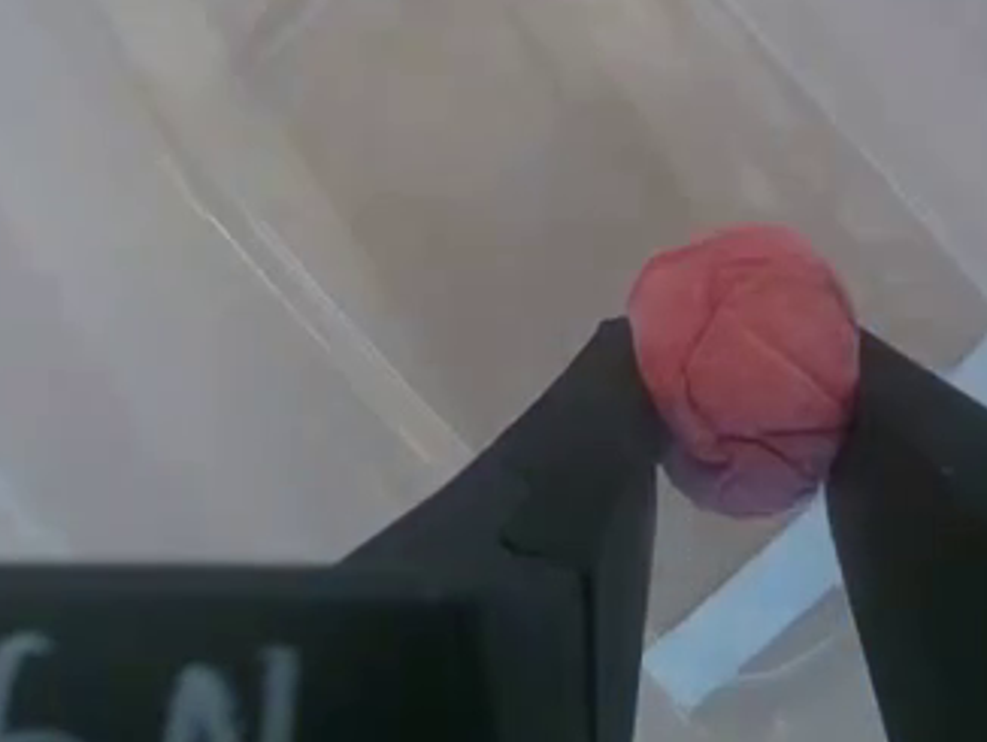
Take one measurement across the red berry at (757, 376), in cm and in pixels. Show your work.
Actual size ≈ 2.8 cm
Opposite edges: (713, 235), (797, 503)
Size in the image = √((797 − 713)² + (503 − 235)²) = 281 px
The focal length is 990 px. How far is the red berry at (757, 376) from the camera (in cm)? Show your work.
Distance from the camera = focal length × actual size / size in the image = 990 × 2.8 / 281 = 9.9 cm
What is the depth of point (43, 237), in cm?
14.7
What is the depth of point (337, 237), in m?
0.146
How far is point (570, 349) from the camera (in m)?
0.147
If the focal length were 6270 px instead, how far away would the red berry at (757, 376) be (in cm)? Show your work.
Distance from the camera = focal length × actual size / size in the image = 6270 × 2.8 / 281 = 62.5 cm
